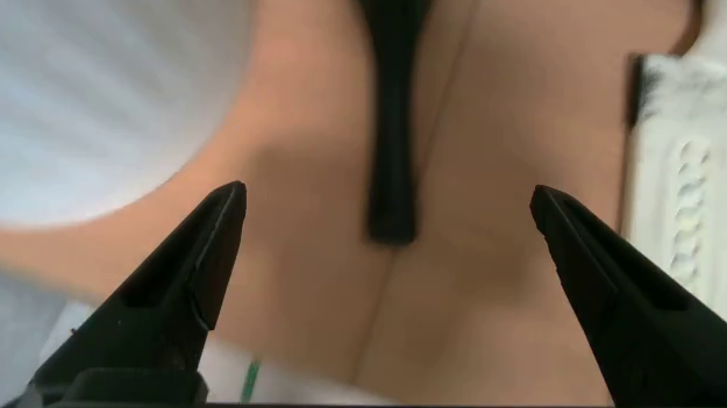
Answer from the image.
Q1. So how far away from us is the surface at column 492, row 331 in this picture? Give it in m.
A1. 0.167 m.

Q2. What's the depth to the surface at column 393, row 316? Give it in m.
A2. 0.169 m.

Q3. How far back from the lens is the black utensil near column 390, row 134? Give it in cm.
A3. 18.1 cm.

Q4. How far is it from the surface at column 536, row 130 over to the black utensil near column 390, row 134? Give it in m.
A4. 0.074 m.

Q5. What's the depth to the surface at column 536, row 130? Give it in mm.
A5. 188 mm.

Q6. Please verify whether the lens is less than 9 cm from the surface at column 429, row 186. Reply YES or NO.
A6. NO.

